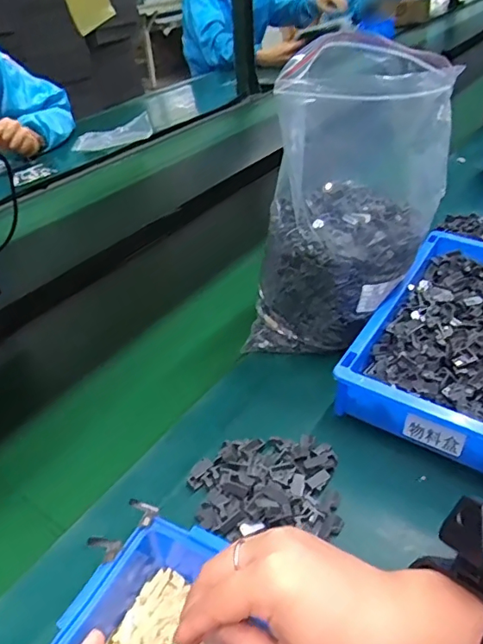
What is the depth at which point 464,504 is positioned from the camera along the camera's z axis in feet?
0.880

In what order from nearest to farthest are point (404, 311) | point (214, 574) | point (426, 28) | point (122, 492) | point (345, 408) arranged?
1. point (214, 574)
2. point (122, 492)
3. point (345, 408)
4. point (404, 311)
5. point (426, 28)

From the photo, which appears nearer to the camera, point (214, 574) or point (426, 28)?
point (214, 574)

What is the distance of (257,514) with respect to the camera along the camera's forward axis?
40.7cm

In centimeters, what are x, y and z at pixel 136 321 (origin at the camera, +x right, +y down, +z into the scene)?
(-19.3, -0.1, 93.7)

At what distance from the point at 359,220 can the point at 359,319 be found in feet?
0.335

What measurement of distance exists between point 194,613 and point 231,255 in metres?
0.739

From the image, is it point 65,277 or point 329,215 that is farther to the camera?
point 65,277

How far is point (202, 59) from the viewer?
204.2 cm

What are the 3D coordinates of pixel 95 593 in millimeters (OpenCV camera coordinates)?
(-91, 168, 316)

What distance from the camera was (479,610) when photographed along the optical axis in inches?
10.26

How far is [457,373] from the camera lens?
1.605 ft

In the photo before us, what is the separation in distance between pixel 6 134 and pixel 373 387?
3.391ft

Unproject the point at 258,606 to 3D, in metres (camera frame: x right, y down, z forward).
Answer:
(0.008, 0.136, 0.244)

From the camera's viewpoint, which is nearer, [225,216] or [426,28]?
[225,216]

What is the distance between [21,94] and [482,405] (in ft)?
4.359

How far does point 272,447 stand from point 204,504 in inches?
3.26

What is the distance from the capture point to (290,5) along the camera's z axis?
2197 millimetres

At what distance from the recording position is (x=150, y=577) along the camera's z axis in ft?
1.234

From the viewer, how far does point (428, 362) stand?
50.2 centimetres

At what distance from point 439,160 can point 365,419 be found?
266 millimetres

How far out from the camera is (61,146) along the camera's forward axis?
126.1 cm

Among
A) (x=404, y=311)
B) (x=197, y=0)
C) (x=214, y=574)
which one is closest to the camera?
(x=214, y=574)
